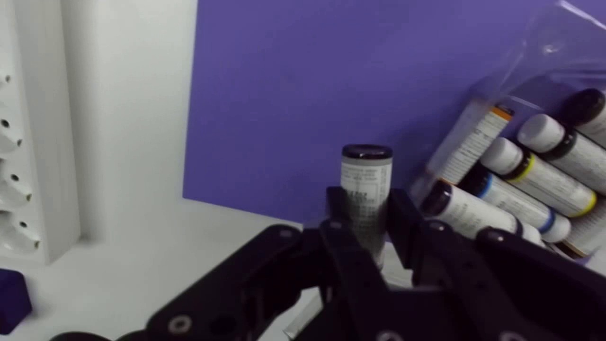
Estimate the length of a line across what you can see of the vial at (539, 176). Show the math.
Real size ≈ 2.4 cm
Opposite edges: (529, 194), (548, 163)
Apparent size = √((548 − 529)² + (194 − 163)²) = 36 px
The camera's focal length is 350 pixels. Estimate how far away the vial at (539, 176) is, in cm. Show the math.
Depth = focal length × real size / apparent size = 350 × 2.4 / 36 = 23.3 cm
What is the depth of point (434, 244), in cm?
11.4
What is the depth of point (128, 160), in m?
0.268
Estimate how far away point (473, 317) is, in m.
0.077
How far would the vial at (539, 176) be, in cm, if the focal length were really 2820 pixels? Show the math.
Depth = focal length × real size / apparent size = 2820 × 2.4 / 36 = 188.0 cm
